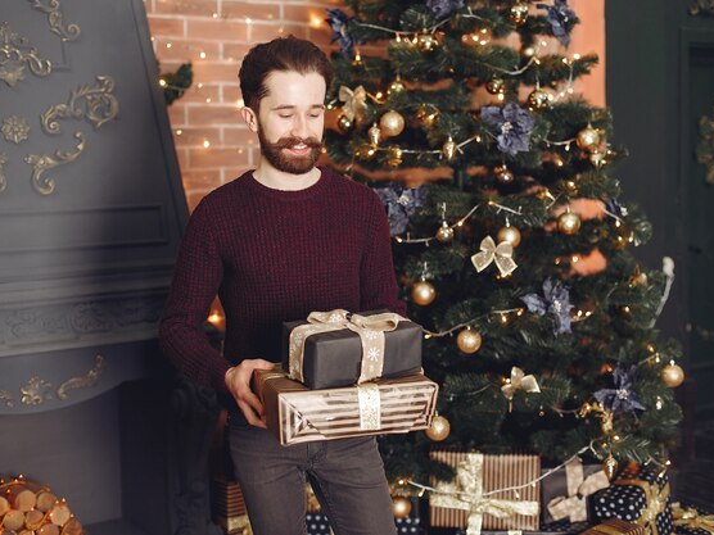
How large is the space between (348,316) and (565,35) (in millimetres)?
1759

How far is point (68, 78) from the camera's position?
3.08m

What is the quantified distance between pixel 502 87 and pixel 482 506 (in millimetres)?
1356

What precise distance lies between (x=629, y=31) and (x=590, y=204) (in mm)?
998

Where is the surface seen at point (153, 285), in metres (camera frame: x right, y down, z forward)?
(-0.61, 0.05, 3.17)

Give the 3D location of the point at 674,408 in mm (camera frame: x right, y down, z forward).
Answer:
(1081, 480, 3607)

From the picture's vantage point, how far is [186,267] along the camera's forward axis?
2311mm

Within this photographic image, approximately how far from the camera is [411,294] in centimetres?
347

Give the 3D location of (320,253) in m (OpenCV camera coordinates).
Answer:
(-0.08, -0.03, 2.34)

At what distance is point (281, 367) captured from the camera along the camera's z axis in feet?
7.10

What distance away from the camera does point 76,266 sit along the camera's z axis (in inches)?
120

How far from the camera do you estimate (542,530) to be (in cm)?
349

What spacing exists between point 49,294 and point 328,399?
1.25 m

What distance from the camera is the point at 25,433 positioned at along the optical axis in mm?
3624

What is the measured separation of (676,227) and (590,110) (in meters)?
2.20

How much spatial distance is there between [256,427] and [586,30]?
3.16m

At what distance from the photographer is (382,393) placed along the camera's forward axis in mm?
2080

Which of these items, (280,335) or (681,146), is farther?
(681,146)

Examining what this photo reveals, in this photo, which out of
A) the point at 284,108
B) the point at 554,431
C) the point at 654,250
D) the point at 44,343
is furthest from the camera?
the point at 654,250

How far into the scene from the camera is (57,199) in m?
3.04

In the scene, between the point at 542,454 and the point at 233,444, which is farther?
the point at 542,454

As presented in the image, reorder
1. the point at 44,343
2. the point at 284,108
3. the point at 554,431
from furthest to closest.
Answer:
the point at 554,431 > the point at 44,343 > the point at 284,108
